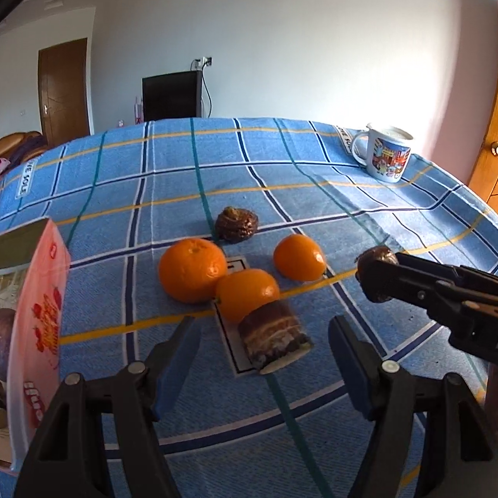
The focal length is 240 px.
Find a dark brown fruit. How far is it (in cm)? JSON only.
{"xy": [237, 224], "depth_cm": 19.8}
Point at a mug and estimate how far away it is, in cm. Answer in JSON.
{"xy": [388, 152], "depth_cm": 34.4}
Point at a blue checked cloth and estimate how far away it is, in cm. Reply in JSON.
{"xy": [125, 192], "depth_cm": 25.7}
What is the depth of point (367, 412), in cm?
6.1
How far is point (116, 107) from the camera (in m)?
2.14
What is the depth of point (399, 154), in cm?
33.8
